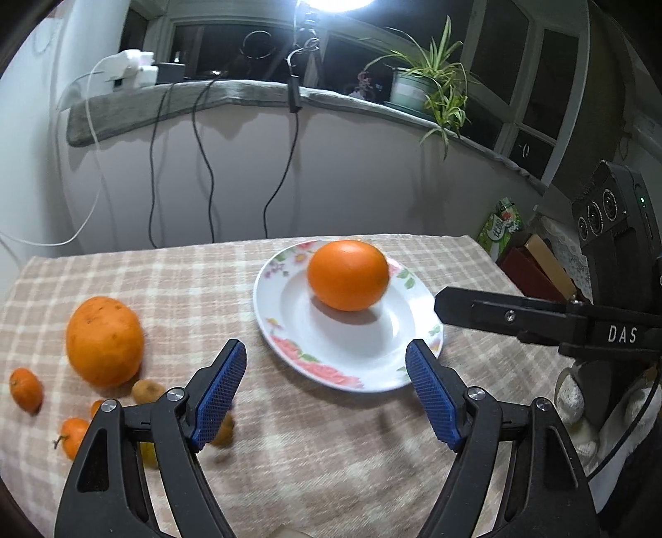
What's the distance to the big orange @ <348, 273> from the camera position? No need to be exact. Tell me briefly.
It's about 21cm away.
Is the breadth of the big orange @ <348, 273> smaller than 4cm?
No.
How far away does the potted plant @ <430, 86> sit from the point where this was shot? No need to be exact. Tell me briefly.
Around 43cm.
